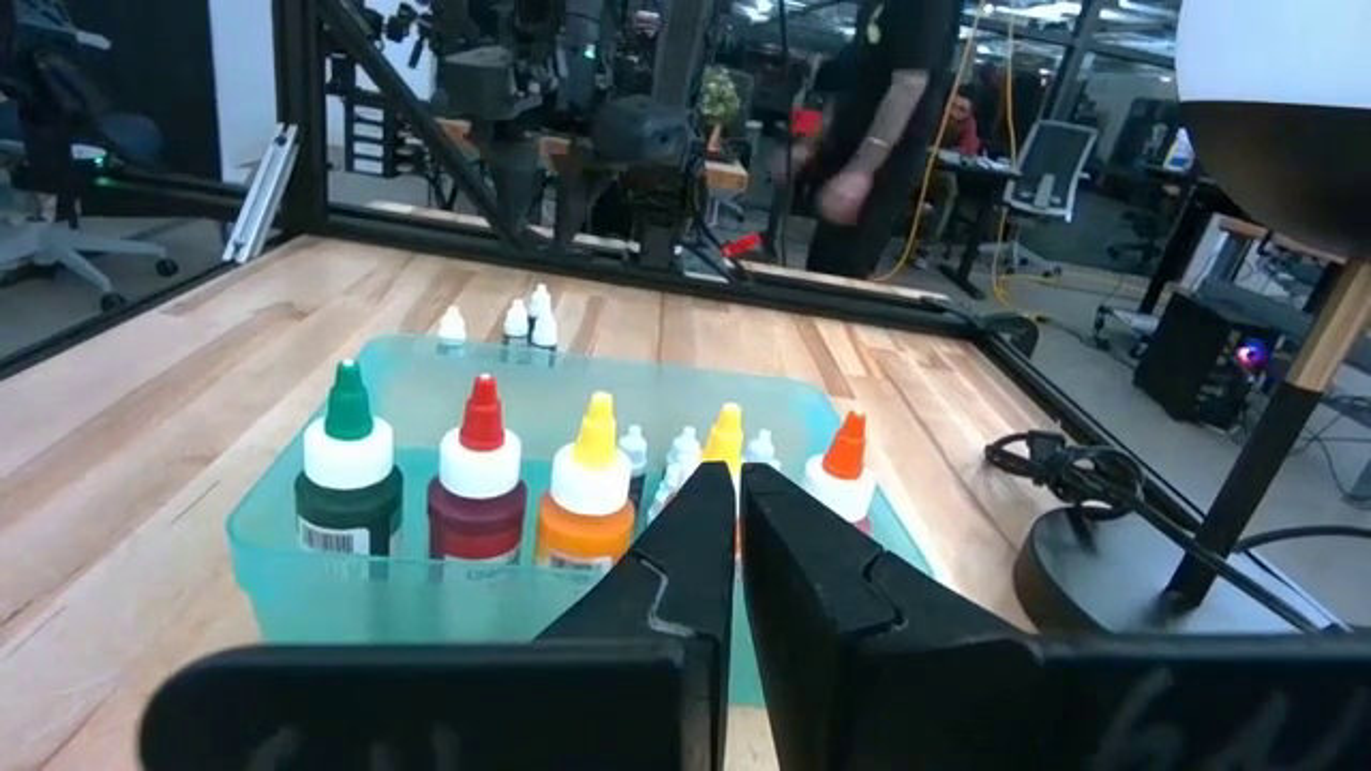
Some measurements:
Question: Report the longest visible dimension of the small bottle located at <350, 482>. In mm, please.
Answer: 61 mm

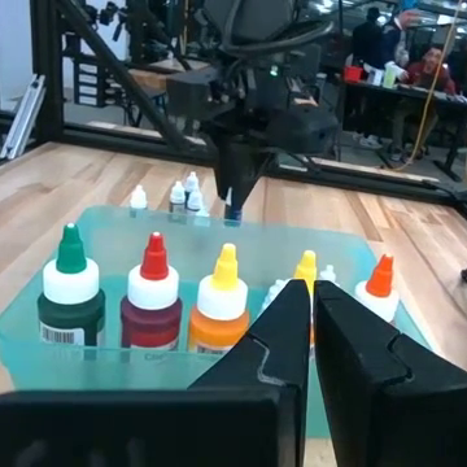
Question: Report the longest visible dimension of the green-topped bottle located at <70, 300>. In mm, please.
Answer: 64 mm

